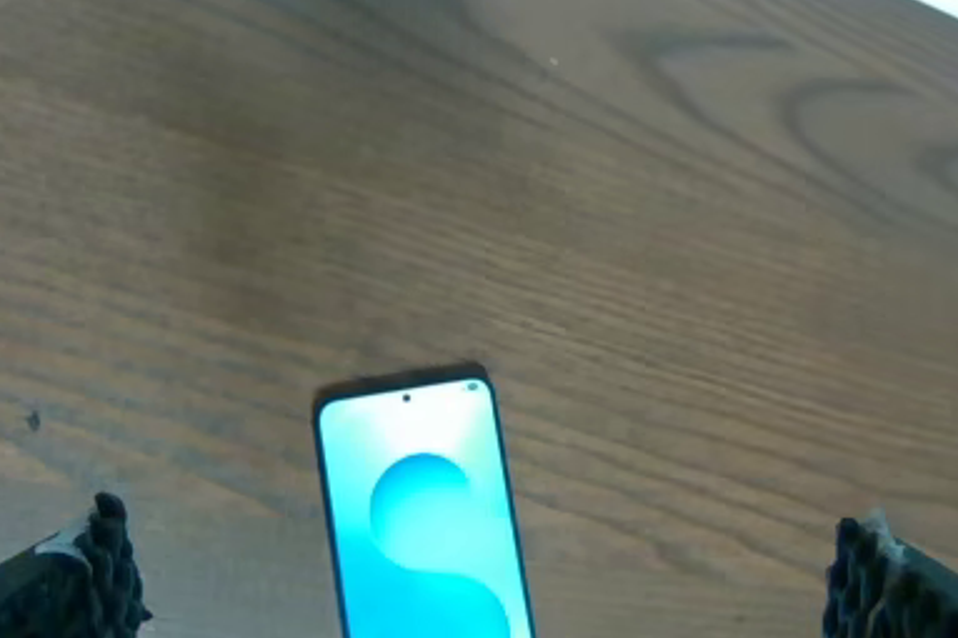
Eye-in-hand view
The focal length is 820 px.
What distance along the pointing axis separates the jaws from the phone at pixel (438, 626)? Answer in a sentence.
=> The approach depth from the fingertips to the phone at pixel (438, 626) is about 15.3 centimetres.
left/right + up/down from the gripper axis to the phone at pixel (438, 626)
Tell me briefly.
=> It's 2.0 centimetres to the left and 18.3 centimetres down.
